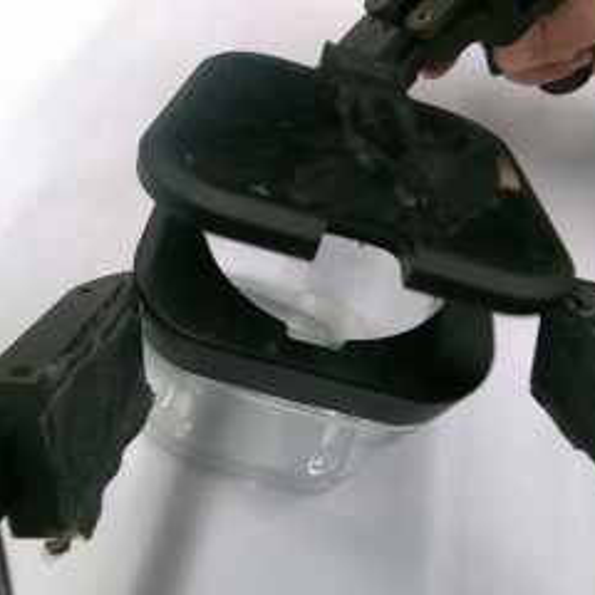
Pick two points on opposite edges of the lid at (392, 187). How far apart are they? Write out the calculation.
True size ≈ 6.6 cm
Opposite edges: (158, 121), (554, 234)
Size in the image = √((554 - 158)² + (234 - 121)²) = 412 px
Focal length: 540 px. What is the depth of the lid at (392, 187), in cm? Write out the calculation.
Depth = focal length × true size / size in the image = 540 × 6.6 / 412 = 8.7 cm
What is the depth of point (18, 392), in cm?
6.3
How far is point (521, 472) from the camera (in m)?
0.185
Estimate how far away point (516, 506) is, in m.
0.177
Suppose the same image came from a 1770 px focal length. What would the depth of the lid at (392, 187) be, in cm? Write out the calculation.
Depth = focal length × true size / size in the image = 1770 × 6.6 / 412 = 28.4 cm
